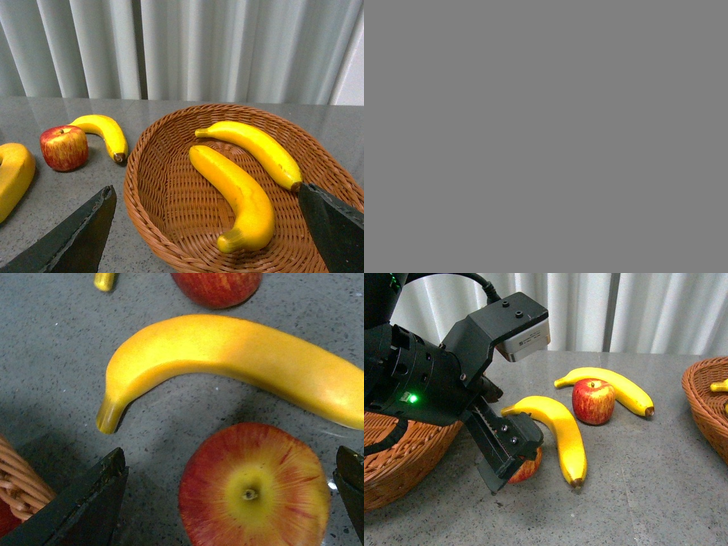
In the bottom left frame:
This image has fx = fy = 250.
<question>Which is nearer to the fingertips of the gripper, the banana located at <253, 365> or the apple located at <253, 492>?</question>
<answer>the apple</answer>
